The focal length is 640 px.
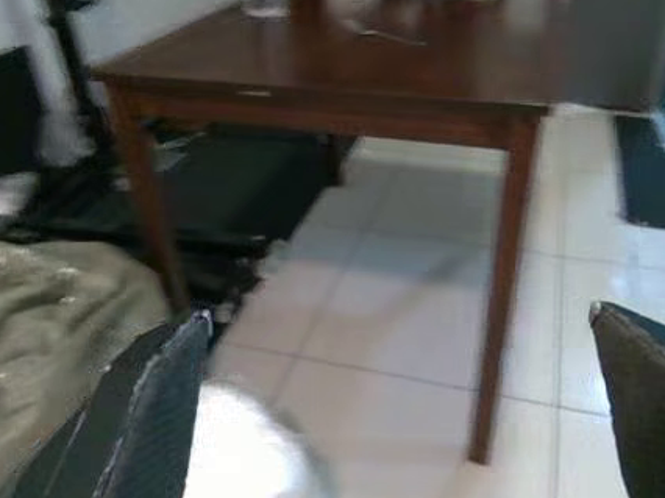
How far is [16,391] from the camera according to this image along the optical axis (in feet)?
2.564

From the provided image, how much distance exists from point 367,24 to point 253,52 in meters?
0.226

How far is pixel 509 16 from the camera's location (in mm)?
1114

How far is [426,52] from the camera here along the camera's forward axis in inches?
37.43

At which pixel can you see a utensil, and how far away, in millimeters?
(364, 30), 1066 millimeters

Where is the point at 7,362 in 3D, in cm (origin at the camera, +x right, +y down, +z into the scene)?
(-41.5, 14.5, 82.3)

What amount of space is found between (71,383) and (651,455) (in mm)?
857

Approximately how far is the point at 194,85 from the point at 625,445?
0.873 meters

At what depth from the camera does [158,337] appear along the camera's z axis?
0.096 m

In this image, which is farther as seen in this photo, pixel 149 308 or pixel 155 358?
pixel 149 308

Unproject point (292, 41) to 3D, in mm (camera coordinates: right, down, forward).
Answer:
(-64, -333, 1028)

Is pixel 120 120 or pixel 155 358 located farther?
pixel 120 120

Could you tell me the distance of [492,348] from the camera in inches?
38.15

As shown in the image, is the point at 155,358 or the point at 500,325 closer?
the point at 155,358

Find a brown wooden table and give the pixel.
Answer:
(389, 67)

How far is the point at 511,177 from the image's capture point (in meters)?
0.819

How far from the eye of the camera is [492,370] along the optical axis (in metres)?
0.995

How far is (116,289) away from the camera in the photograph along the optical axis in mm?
968

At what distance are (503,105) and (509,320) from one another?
33.0 centimetres
